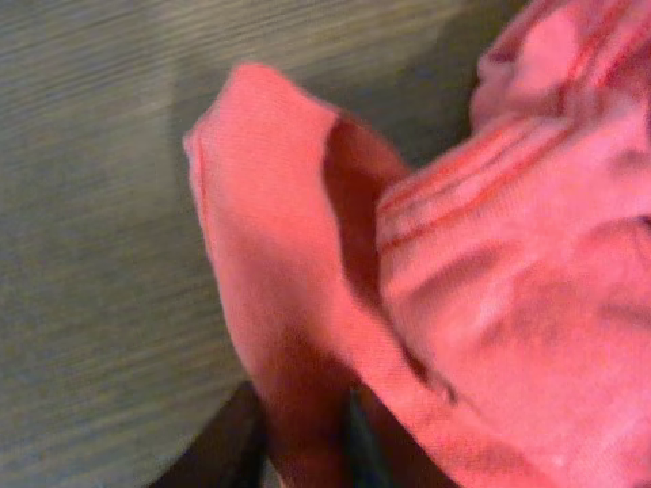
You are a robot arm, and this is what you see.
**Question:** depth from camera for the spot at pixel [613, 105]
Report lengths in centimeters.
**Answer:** 8.9

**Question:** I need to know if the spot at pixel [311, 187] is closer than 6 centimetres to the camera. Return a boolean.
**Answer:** False

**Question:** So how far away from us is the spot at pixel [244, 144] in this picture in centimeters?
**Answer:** 9.2

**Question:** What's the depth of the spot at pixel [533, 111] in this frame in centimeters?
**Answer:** 9.8

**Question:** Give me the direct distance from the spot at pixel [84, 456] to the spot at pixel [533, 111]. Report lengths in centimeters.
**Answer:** 12.8

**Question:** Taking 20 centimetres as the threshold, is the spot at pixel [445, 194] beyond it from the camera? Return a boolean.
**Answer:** False

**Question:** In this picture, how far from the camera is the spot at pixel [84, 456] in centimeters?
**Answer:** 9.9

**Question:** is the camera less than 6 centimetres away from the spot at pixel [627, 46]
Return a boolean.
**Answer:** False

